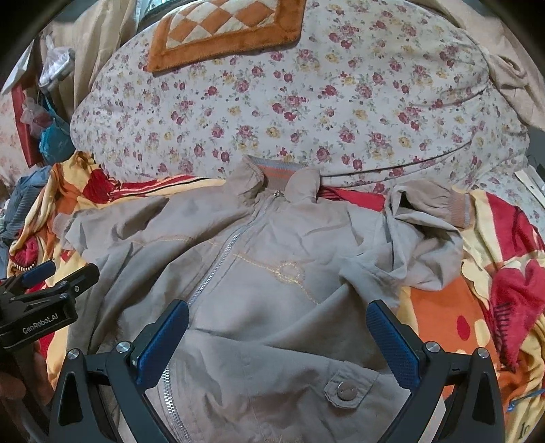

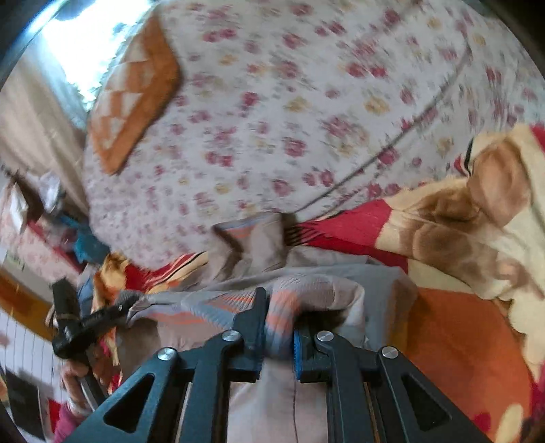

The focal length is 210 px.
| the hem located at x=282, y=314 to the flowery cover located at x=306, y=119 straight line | 24.5 cm. |
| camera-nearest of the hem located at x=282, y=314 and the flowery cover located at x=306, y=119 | The hem. |
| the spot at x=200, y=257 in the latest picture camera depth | 44.2 cm. |
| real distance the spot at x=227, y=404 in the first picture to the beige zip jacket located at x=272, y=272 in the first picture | 15.8 cm. |
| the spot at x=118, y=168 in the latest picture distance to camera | 43.0 cm. |
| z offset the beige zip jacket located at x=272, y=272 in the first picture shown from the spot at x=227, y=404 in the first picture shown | 13.6 cm. |
